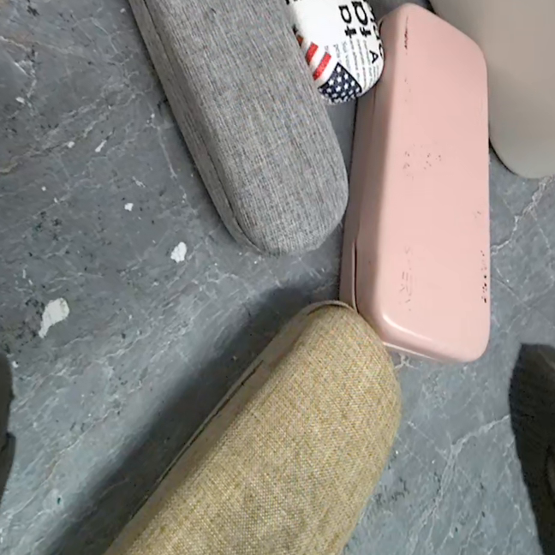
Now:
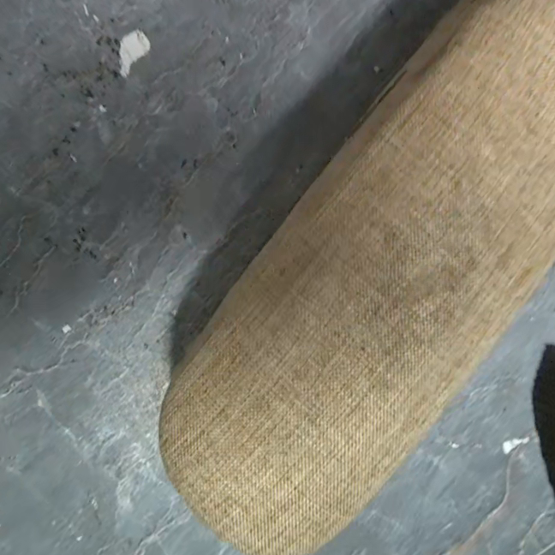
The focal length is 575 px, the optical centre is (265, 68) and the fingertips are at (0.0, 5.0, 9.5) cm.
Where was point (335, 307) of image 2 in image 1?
out of view
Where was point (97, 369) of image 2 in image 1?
out of view
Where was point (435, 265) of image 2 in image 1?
[277, 524]
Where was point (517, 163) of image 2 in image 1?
[335, 441]
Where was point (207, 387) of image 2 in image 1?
out of view
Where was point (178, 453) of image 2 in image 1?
out of view
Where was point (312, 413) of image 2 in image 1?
out of view
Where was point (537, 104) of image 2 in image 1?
[348, 396]
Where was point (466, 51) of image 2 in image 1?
[306, 350]
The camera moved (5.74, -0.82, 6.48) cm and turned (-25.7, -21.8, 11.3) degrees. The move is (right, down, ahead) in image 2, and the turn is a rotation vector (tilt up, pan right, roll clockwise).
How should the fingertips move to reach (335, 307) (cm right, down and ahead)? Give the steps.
Match in image 1: out of view, so can't triangulate
Depth ≈ 14.4 cm
Right of the camera ≈ 1.8 cm
Down from the camera ≈ 5.6 cm
Offset = (right, down, depth) - fingertips = (1.8, 5.6, 14.4) - (0.0, 5.0, 9.5) = (1.8, 0.6, 4.9) cm
Would closing now pinch that exact spot? no
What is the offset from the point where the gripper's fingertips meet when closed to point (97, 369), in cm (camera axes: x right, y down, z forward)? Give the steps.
Match in image 1: out of view, so can't triangulate
Depth ≈ 17.0 cm
Right of the camera ≈ -5.0 cm
Down from the camera ≈ 8.3 cm
Offset = (right, down, depth) - fingertips = (-5.0, 8.3, 17.0) - (0.0, 5.0, 9.5) = (-5.0, 3.3, 7.5) cm
Would closing now pinch that exact spot? no
